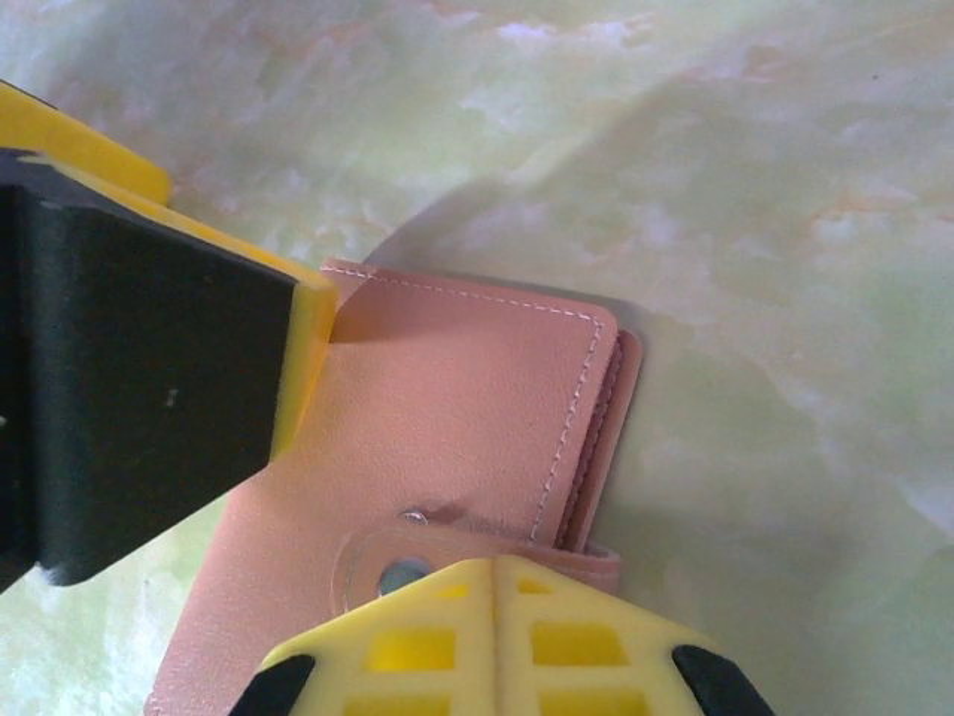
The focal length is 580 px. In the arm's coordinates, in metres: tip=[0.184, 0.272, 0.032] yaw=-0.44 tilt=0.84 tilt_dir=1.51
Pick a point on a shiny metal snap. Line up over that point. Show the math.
Shiny metal snap: at (415, 566)
Going straight down, the gripper lands at: (535, 580)
Error right in the image ~ -0.018 m
Error up in the image ~ 0.004 m
Image right, in the arm's axes = (cos(yaw), sin(yaw)) = (cos(-0.44), sin(-0.44)) = (0.905, -0.426)
Image up, in the arm's axes = (-sin(yaw), cos(yaw)) = (0.426, 0.905)
Move = error right * image right + error up * image up = -0.018 * (0.905, -0.426) + 0.004 * (0.426, 0.905) = (-0.015, 0.011) m
New position = tip + move = (0.184, 0.272) + (-0.015, 0.011) = (0.169, 0.283) m
Length of the move = sqrt((-0.015)**2 + 0.011**2) = 0.019 m
Lined up before the move (within 0.02 m)? 0.019 < 0.02, so yes
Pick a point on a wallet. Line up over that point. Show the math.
Wallet: at (458, 436)
Going straight down, the gripper lands at: (535, 580)
Error right in the image ~ -0.011 m
Error up in the image ~ 0.028 m
Image right, in the arm's axes = (cos(yaw), sin(yaw)) = (cos(-0.44), sin(-0.44)) = (0.905, -0.426)
Image up, in the arm's axes = (-sin(yaw), cos(yaw)) = (0.426, 0.905)
Move = error right * image right + error up * image up = -0.011 * (0.905, -0.426) + 0.028 * (0.426, 0.905) = (0.002, 0.030) m
New position = tip + move = (0.184, 0.272) + (0.002, 0.030) = (0.186, 0.302) m
Length of the move = sqrt(0.002**2 + 0.030**2) = 0.030 m
Lined up before the move (within 0.02 m)? 0.030 >= 0.02, so no
